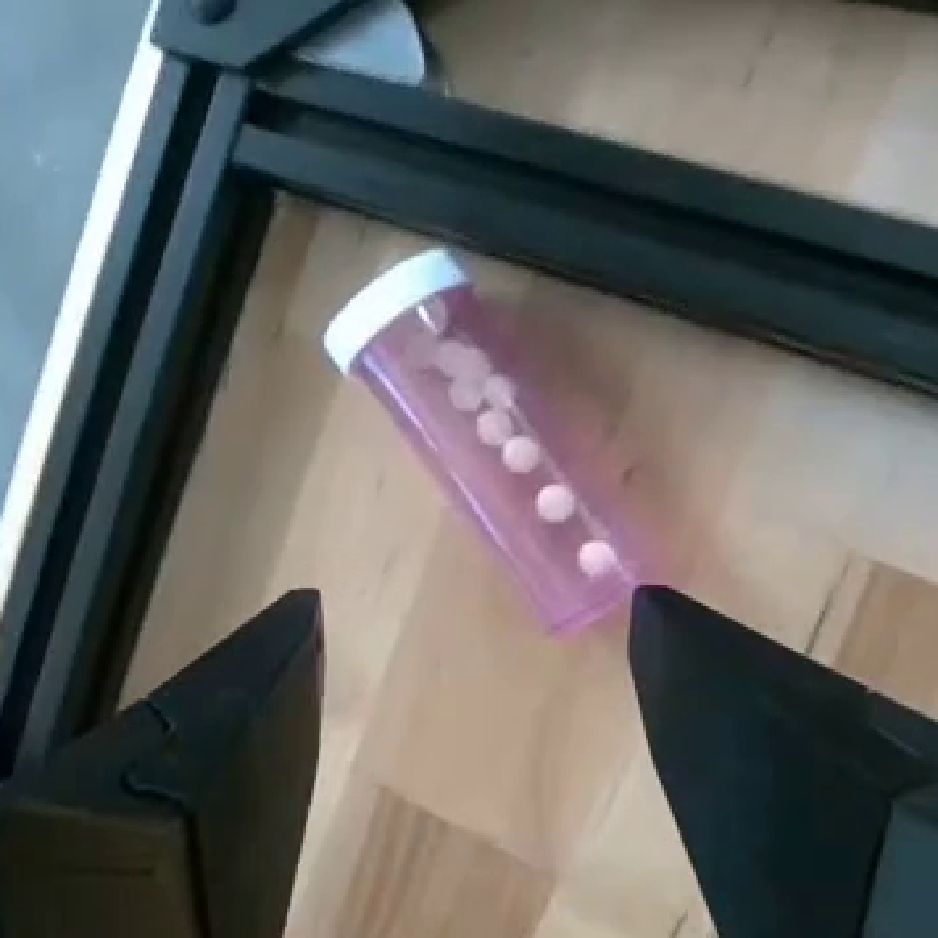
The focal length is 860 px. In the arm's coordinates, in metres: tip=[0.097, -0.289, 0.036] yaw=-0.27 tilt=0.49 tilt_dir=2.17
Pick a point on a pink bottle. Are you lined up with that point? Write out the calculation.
Pink bottle: at (491, 475)
Where the gripper would land: (562, 568)
Offset right in the image ≈ -0.012 m
Offset up in the image ≈ 0.015 m
Image right, in the arm's axes = (cos(yaw), sin(yaw)) = (cos(-0.27), sin(-0.27)) = (0.964, -0.267)
Image up, in the arm's axes = (-sin(yaw), cos(yaw)) = (0.267, 0.964)
Move = offset right · image right + offset up · image up = -0.012 · (0.964, -0.267) + 0.015 · (0.267, 0.964) = (-0.008, 0.018) m
New position = tip + move = (0.097, -0.289) + (-0.008, 0.018) = (0.089, -0.271) m
Distance to move = √((-0.008)² + 0.018²) = 0.01970 m
Lined up (within 0.02 m)? 0.01970 < 0.02, so yes
